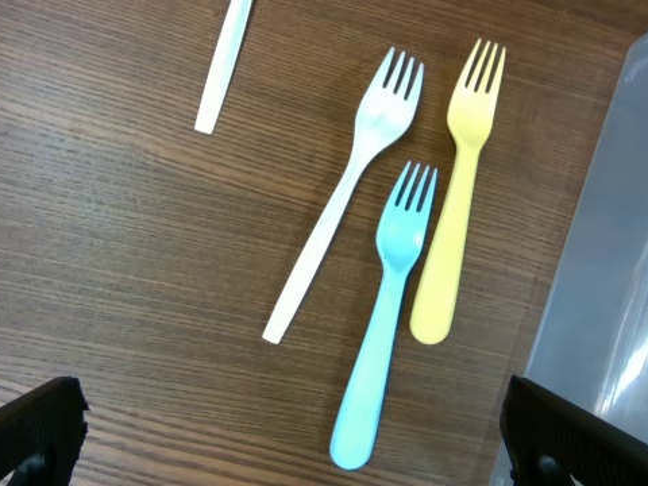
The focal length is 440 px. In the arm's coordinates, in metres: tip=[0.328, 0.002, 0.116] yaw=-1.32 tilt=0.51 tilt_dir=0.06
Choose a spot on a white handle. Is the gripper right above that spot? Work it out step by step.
White handle: at (313, 251)
Spot straight below the gripper: (265, 320)
Gap right in the picture ~ 0.024 m
Gap up in the picture ~ 0.035 m
Picture right, in the arm's axes = (cos(yaw), sin(yaw)) = (cos(-1.32), sin(-1.32)) = (0.248, -0.969)
Picture up, in the arm's axes = (-sin(yaw), cos(yaw)) = (0.969, 0.248)
Move = gap right * picture right + gap up * picture up = 0.024 * (0.248, -0.969) + 0.035 * (0.969, 0.248) = (0.040, -0.015) m
Goal = tip + move = (0.328, 0.002) + (0.040, -0.015) = (0.368, -0.013) m
Length of the move = sqrt(0.040**2 + (-0.015)**2) = 0.043 m
Lined up (within 0.02 m)? 0.043 >= 0.02, so no
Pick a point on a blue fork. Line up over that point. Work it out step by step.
Blue fork: at (404, 223)
Spot straight below the gripper: (265, 320)
Gap right in the picture ~ 0.072 m
Gap up in the picture ~ 0.050 m
Picture right, in the arm's axes = (cos(yaw), sin(yaw)) = (cos(-1.32), sin(-1.32)) = (0.248, -0.969)
Picture up, in the arm's axes = (-sin(yaw), cos(yaw)) = (0.969, 0.248)
Move = gap right * picture right + gap up * picture up = 0.072 * (0.248, -0.969) + 0.050 * (0.969, 0.248) = (0.066, -0.057) m
Goal = tip + move = (0.328, 0.002) + (0.066, -0.057) = (0.394, -0.055) m
Length of the move = sqrt(0.066**2 + (-0.057)**2) = 0.087 m
Lined up already (within 0.02 m)? 0.087 >= 0.02, so no
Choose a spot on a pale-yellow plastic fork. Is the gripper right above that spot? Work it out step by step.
Pale-yellow plastic fork: at (475, 93)
Spot straight below the gripper: (265, 320)
Gap right in the picture ~ 0.110 m
Gap up in the picture ~ 0.120 m
Picture right, in the arm's axes = (cos(yaw), sin(yaw)) = (cos(-1.32), sin(-1.32)) = (0.248, -0.969)
Picture up, in the arm's axes = (-sin(yaw), cos(yaw)) = (0.969, 0.248)
Move = gap right * picture right + gap up * picture up = 0.110 * (0.248, -0.969) + 0.120 * (0.969, 0.248) = (0.144, -0.077) m
Goal = tip + move = (0.328, 0.002) + (0.144, -0.077) = (0.472, -0.075) m
Length of the move = sqrt(0.144**2 + (-0.077)**2) = 0.163 m
Lined up (within 0.02 m)? 0.163 >= 0.02, so no
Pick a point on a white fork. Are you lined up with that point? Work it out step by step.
White fork: at (389, 105)
Spot straight below the gripper: (265, 320)
Gap right in the picture ~ 0.060 m
Gap up in the picture ~ 0.109 m
Picture right, in the arm's axes = (cos(yaw), sin(yaw)) = (cos(-1.32), sin(-1.32)) = (0.248, -0.969)
Picture up, in the arm's axes = (-sin(yaw), cos(yaw)) = (0.969, 0.248)
Move = gap right * picture right + gap up * picture up = 0.060 * (0.248, -0.969) + 0.109 * (0.969, 0.248) = (0.121, -0.031) m
Goal = tip + move = (0.328, 0.002) + (0.121, -0.031) = (0.449, -0.029) m
Length of the move = sqrt(0.121**2 + (-0.031)**2) = 0.125 m
Lined up (within 0.02 m)? 0.125 >= 0.02, so no
